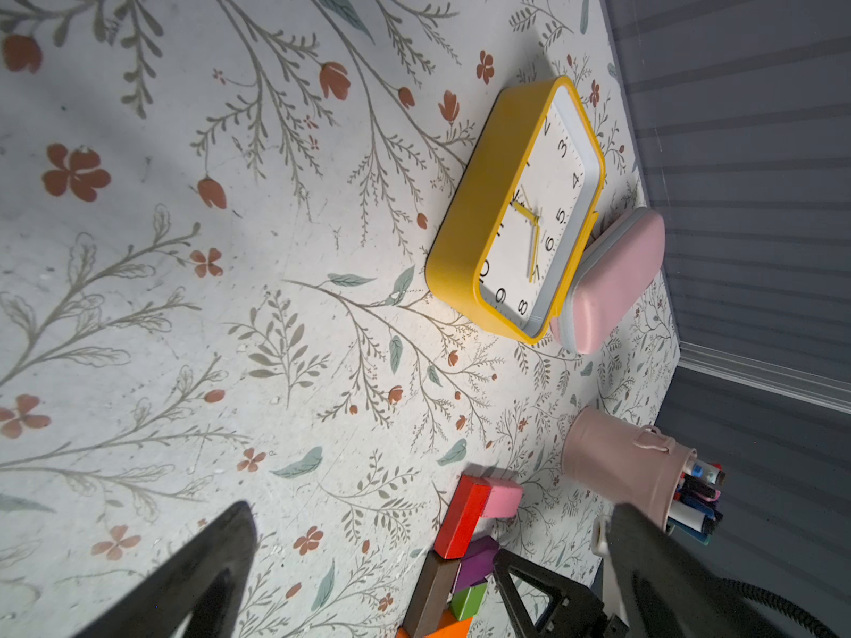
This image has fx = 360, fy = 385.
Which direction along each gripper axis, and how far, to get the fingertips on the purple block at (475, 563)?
The fingertips will meet the purple block at (475, 563) after a gripper-frame move of 37 millimeters to the right, 238 millimeters down and 130 millimeters forward.
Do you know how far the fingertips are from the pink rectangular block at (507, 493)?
The fingertips are 261 millimeters from the pink rectangular block at (507, 493).
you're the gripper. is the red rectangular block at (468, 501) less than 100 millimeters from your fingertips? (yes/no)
no
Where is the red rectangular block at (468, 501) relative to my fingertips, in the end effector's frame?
In the end effector's own frame, reaching the red rectangular block at (468, 501) takes a move of 28 millimeters to the right, 166 millimeters down and 134 millimeters forward.
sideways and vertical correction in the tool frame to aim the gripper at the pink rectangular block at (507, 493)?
Aligning the claw with the pink rectangular block at (507, 493) in the gripper frame takes 67 millimeters to the right and 193 millimeters down.
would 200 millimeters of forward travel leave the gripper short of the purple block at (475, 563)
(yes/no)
no
